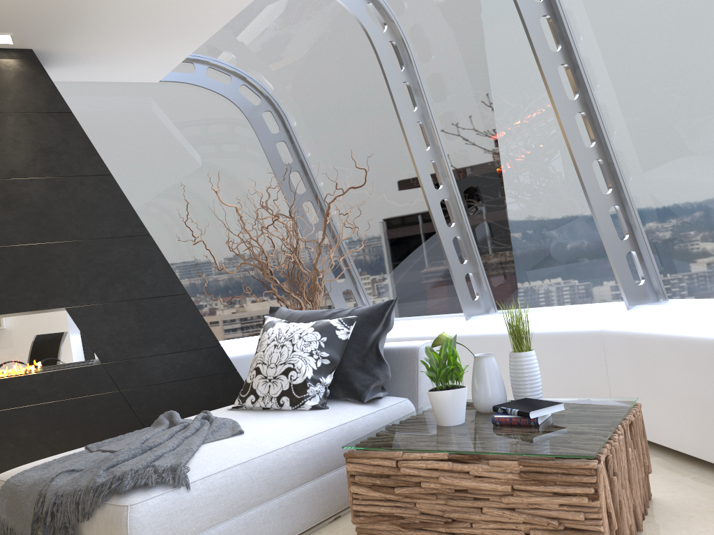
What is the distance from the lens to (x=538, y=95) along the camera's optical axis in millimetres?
3914

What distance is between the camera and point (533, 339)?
3.93 m

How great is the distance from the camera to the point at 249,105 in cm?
557

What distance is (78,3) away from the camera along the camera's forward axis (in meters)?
3.62

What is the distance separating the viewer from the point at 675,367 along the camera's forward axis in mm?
2965

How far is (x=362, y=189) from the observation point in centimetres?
531

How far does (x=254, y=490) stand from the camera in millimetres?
2438

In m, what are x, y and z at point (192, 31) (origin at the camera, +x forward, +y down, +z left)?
(4.16, -1.59, 1.11)

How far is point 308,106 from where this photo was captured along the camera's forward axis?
5.40 m

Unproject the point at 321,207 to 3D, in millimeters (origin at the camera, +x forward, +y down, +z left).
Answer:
(5734, -553, 333)

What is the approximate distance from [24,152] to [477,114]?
3039 millimetres

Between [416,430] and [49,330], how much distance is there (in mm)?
3024

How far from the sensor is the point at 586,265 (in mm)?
4109

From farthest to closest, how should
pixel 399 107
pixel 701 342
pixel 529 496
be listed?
1. pixel 399 107
2. pixel 701 342
3. pixel 529 496

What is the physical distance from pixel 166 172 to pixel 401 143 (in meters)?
2.03

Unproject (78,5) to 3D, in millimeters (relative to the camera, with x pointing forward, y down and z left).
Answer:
(3648, -1545, 1643)

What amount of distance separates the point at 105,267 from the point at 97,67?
60.6 inches

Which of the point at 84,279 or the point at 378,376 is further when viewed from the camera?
the point at 84,279

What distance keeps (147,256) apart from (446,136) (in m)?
2.29

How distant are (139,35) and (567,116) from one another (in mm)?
2816

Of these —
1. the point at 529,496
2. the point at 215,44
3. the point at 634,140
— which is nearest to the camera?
the point at 529,496

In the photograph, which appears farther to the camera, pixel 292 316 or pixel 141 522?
pixel 292 316
